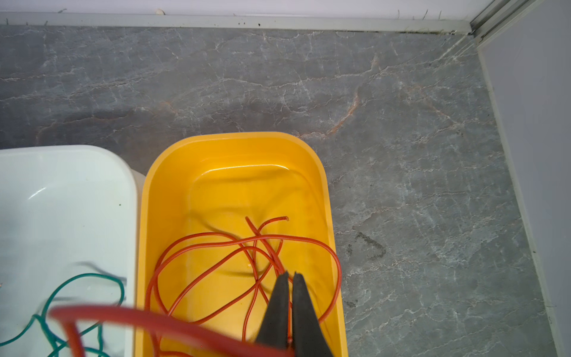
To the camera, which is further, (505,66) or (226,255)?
(505,66)

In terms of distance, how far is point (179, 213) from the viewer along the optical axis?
21.4 cm

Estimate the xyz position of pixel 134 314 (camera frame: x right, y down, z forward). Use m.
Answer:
(-0.042, 0.037, 0.055)

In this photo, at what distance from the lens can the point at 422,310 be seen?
0.242 m

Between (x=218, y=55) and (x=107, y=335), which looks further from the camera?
(x=218, y=55)

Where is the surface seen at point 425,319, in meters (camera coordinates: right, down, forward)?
(0.165, 0.166, 0.241)

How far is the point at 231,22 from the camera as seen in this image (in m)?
0.293

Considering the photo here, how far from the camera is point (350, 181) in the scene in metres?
0.262

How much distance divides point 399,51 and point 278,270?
1.121 ft

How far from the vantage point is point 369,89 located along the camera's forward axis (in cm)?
29.0

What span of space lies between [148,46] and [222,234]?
0.253 meters

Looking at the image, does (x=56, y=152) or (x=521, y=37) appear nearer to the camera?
(x=56, y=152)

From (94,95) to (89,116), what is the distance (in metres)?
0.026

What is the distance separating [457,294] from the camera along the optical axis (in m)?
0.251

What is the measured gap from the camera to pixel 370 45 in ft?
0.999

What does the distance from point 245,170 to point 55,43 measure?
288 millimetres

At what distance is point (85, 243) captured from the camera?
215 mm
